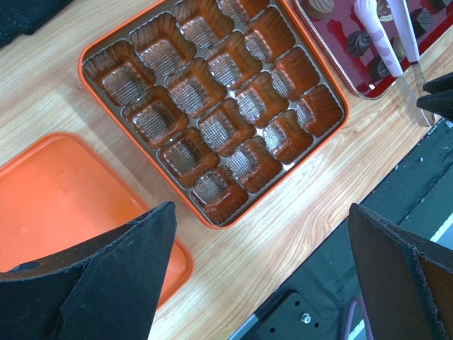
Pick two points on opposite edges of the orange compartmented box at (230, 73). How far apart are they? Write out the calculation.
Actual size ~ 18.4 cm
Opposite edges: (142, 151), (295, 17)
Size in the image = sqrt((295 - 142)**2 + (151 - 17)**2) = 203 px
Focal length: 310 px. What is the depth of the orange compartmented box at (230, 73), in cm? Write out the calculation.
Distance = focal length * actual size / size in the image = 310 * 18.4 / 203 = 28.1 cm
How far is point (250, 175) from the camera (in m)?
0.299
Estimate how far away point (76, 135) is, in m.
0.277
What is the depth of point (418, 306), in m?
0.081
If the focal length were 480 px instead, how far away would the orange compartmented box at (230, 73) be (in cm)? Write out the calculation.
Distance = focal length * actual size / size in the image = 480 * 18.4 / 203 = 43.5 cm
